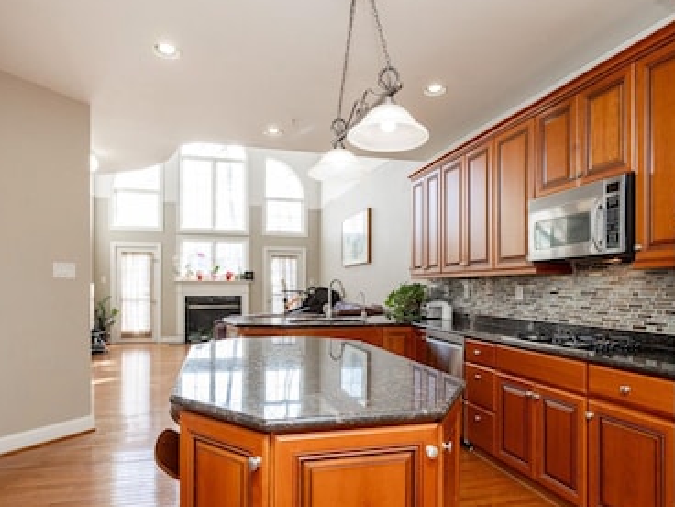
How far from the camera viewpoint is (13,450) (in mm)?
3337

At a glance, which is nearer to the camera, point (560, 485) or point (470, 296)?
point (560, 485)

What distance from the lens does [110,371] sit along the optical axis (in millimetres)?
6546

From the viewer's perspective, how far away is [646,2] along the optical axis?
8.21 feet

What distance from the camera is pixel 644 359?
2139mm

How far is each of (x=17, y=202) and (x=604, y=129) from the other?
12.2 ft

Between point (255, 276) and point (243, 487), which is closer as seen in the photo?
point (243, 487)

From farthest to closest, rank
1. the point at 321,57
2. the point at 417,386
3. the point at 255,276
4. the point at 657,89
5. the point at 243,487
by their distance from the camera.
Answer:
the point at 255,276
the point at 321,57
the point at 657,89
the point at 417,386
the point at 243,487

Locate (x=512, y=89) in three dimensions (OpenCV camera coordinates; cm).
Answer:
(122, -113, 356)

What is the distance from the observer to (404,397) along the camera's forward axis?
53.5 inches

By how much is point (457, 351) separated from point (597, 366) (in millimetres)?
1233

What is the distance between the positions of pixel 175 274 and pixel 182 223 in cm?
108

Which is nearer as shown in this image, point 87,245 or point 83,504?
point 83,504

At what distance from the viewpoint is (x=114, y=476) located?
2929 millimetres

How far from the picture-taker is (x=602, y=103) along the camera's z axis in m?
2.60

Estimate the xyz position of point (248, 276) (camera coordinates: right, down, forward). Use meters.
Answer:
(-1.89, 0.52, 10.60)

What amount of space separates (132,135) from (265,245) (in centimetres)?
634

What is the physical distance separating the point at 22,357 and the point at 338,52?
9.69 ft

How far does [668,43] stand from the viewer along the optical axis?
223 centimetres

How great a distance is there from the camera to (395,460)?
121cm

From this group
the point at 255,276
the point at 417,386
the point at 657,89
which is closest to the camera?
the point at 417,386

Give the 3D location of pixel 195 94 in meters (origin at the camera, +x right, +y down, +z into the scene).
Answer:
(-1.01, -1.12, 3.68)

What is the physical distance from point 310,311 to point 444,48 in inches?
118
